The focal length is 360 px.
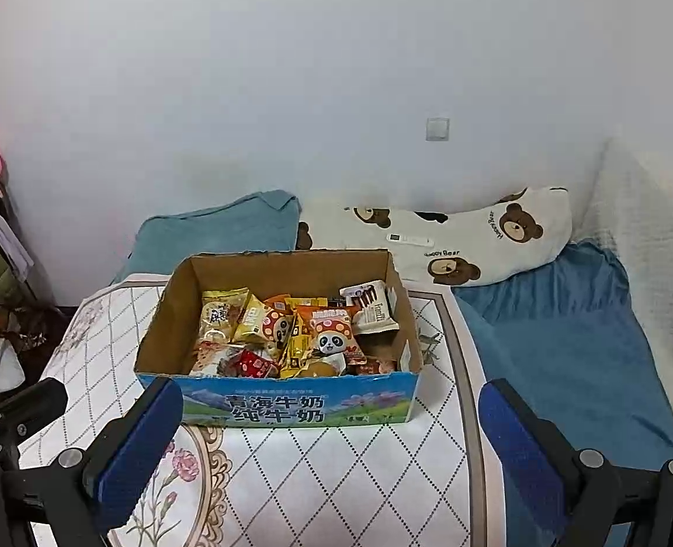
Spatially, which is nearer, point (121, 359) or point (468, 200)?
point (121, 359)

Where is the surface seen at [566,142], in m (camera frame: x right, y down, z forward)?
(0.878, -0.499, 1.109)

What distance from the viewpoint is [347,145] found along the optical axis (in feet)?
4.019

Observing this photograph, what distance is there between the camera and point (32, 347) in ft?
5.171

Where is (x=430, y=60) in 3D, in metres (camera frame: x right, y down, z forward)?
(0.311, -0.696, 1.006)

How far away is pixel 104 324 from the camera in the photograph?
58.2 centimetres

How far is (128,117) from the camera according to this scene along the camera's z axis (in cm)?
113.5

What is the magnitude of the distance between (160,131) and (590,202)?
1761 millimetres

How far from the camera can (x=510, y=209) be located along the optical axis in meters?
1.166

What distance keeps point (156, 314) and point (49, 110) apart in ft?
4.557

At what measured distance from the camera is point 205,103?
1.124 metres

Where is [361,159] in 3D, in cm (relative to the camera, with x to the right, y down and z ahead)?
(9.2, -40.8, 125.4)

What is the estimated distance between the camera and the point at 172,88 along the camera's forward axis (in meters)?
1.078

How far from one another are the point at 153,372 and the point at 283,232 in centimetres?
91.7

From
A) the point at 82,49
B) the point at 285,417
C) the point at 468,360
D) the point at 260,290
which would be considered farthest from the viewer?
the point at 82,49

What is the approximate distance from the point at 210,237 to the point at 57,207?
3.060ft

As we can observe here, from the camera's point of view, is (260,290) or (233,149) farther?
(233,149)

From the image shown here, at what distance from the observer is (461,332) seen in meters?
0.554

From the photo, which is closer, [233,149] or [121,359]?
[121,359]

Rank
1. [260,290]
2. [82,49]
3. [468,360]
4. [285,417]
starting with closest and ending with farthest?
[285,417], [468,360], [260,290], [82,49]

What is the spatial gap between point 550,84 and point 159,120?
1.435 m

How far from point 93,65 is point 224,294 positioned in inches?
46.34

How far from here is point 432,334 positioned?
1.830 ft
